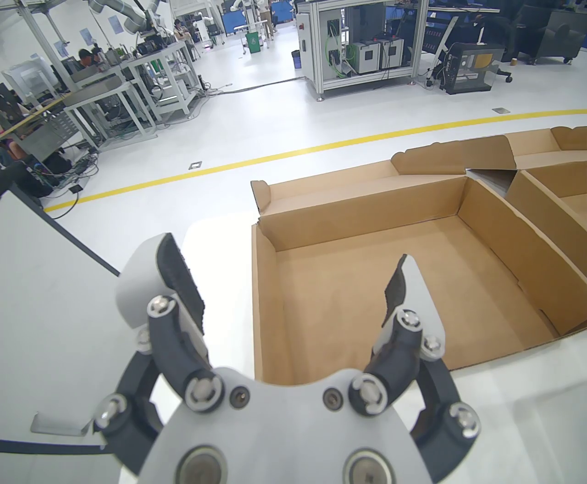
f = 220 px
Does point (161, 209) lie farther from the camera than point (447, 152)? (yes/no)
yes
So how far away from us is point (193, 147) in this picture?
2.6 metres or so.
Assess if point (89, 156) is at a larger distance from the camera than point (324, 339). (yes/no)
yes
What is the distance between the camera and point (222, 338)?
Somewhere near 0.3 metres.
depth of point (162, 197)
Looks like 2.0 metres.
